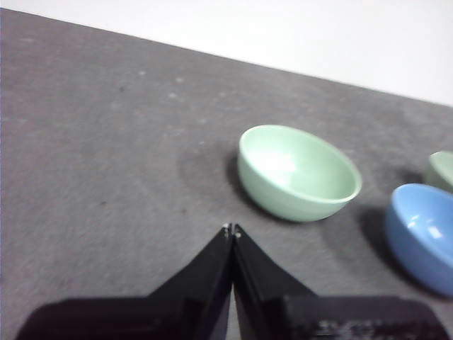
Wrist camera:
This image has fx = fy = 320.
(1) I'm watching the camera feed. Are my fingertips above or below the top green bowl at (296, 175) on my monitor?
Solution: below
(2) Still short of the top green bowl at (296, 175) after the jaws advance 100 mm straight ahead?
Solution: yes
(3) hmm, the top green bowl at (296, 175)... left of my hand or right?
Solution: right
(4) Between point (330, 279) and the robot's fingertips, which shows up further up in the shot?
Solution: the robot's fingertips
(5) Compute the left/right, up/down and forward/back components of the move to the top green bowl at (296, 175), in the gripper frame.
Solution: right: 81 mm, then down: 76 mm, then forward: 262 mm
